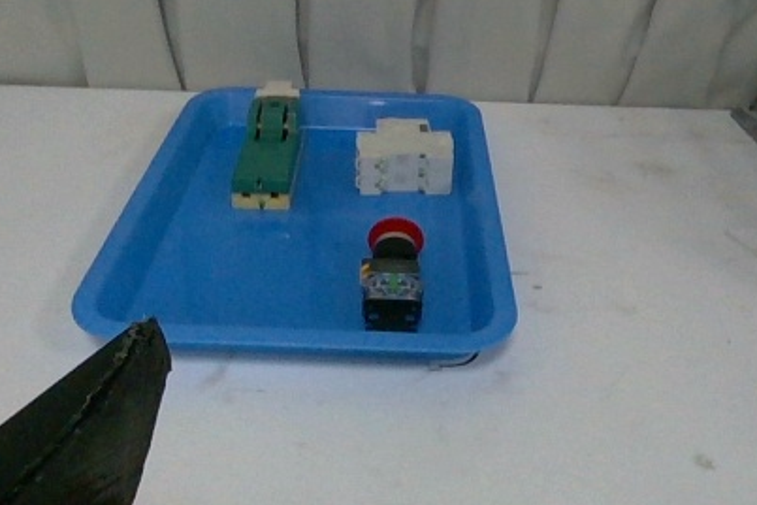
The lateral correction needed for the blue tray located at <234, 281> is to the left.
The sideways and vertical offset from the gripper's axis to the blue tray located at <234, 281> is 11.4 cm to the left and 24.8 cm down.
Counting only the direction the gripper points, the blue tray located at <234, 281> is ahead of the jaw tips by 32.5 cm.
